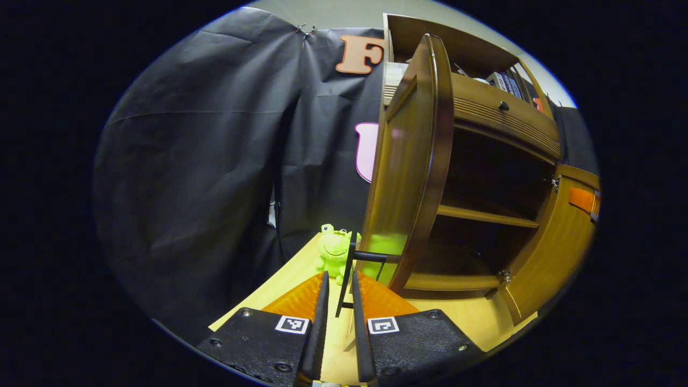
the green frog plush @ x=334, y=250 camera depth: 48.2 centimeters
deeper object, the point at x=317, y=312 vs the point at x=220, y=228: the point at x=220, y=228
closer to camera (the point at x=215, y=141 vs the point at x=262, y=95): the point at x=215, y=141
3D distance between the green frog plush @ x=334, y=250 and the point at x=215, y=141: 48.7 centimeters
